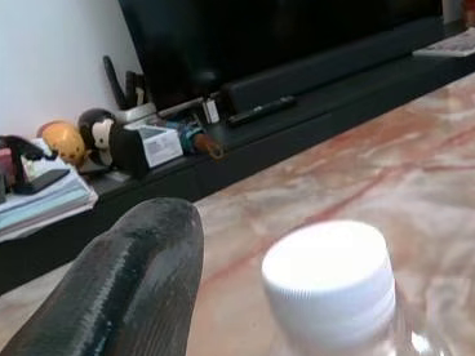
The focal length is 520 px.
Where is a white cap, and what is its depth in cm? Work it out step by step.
Location: (327, 276)
Opposite edges: (269, 298), (393, 273)
Size in pixels = √((393 - 269)² + (298 - 273)²) = 126 px
Actual size ≈ 2.8 cm
Distance from the camera = focal length · actual size / size in pixels = 520 · 2.8 / 126 = 11.6 cm
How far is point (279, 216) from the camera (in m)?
0.446
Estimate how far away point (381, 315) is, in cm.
11.5
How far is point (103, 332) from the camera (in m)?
0.061
